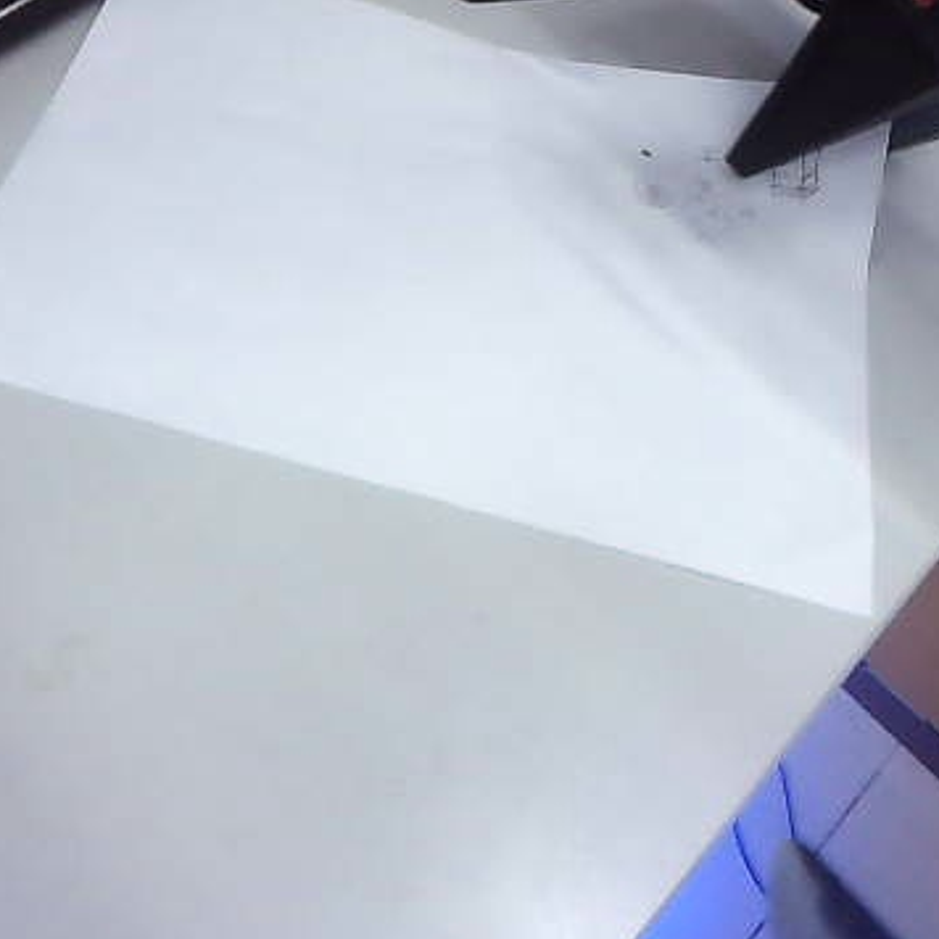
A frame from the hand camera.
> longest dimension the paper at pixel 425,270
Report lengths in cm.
29.4 cm
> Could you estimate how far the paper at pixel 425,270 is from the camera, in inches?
15.8 in
